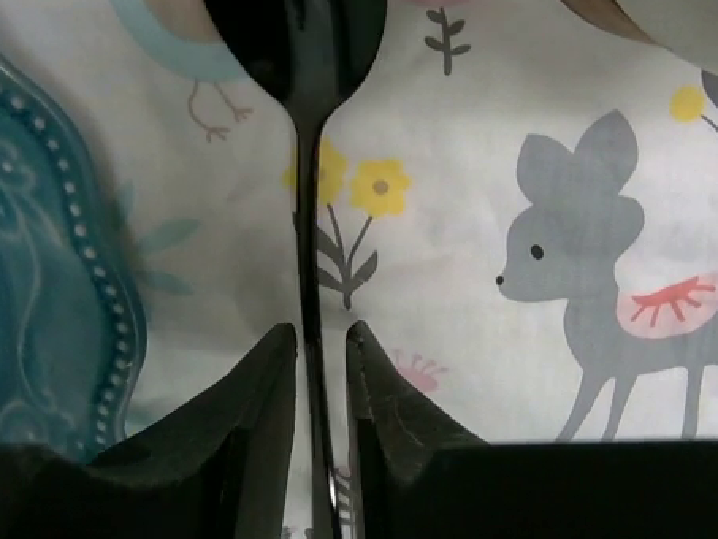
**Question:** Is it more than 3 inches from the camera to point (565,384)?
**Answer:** Yes

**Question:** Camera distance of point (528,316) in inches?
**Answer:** Depth: 6.2 inches.

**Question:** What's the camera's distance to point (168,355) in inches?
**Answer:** Roughly 6.2 inches from the viewpoint.

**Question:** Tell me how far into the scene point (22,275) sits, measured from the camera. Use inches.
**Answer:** About 5.4 inches from the camera.

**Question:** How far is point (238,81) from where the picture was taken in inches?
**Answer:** About 5.1 inches.

